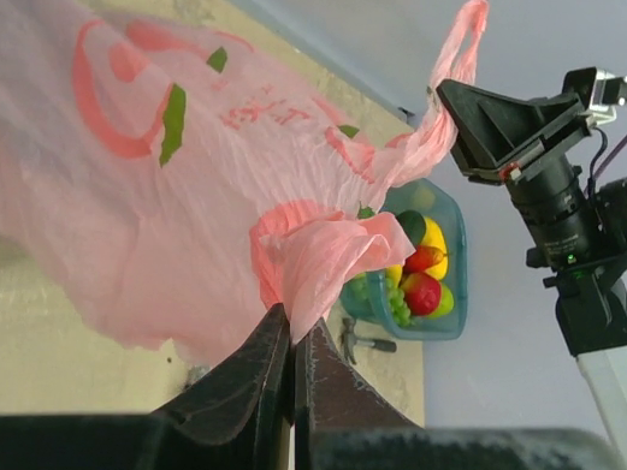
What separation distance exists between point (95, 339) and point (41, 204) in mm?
197

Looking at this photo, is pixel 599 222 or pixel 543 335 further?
pixel 543 335

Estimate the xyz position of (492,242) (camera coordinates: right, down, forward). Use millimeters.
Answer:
(333, 13, 950)

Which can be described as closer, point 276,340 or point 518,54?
point 276,340

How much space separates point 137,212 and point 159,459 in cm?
22.7

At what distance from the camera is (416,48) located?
77.4 centimetres

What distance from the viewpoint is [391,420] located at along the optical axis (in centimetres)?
8.0

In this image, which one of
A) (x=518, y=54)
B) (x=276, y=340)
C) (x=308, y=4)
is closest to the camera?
(x=276, y=340)

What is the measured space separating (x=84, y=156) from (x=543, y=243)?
379mm

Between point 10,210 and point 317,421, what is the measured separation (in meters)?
0.244

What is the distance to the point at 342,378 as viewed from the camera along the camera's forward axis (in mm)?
93

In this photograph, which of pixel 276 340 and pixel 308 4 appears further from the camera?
pixel 308 4

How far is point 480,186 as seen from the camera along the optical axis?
972 mm

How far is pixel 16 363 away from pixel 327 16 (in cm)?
54.4

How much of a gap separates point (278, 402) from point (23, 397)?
1.128 ft

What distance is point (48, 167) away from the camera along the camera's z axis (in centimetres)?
25.0

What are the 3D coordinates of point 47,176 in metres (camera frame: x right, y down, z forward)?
(-0.128, -0.028, 0.250)

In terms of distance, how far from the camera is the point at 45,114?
252mm

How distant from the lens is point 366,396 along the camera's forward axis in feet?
0.278

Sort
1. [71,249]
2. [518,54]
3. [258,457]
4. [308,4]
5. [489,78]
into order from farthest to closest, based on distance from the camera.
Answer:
[489,78] > [518,54] > [308,4] > [71,249] > [258,457]

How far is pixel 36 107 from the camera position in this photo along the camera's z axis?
252mm

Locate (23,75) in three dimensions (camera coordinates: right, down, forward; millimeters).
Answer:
(-142, -78, 253)

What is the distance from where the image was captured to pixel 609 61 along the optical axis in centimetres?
81.8
